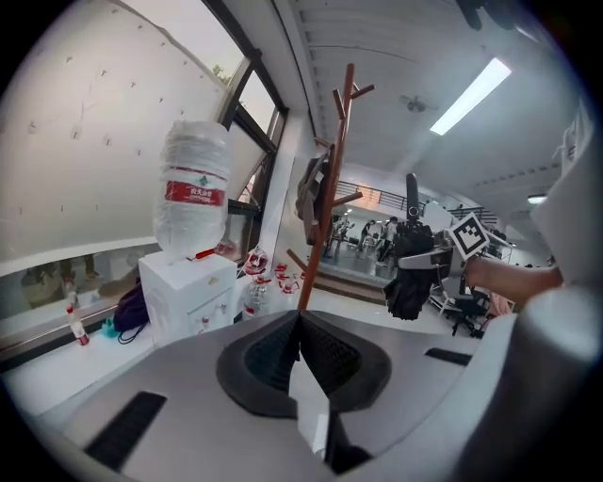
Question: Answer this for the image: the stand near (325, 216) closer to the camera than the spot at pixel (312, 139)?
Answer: Yes.

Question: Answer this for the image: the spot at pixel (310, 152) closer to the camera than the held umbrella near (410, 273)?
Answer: No.

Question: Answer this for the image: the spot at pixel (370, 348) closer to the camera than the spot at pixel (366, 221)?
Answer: Yes.

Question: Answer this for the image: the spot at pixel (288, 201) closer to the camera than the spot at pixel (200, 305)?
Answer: No.

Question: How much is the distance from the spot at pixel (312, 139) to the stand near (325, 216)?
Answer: ~8.2 feet.

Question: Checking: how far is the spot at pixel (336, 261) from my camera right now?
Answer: ~11.6 feet.

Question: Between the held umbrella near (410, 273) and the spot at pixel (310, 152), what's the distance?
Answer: ~8.6 feet.

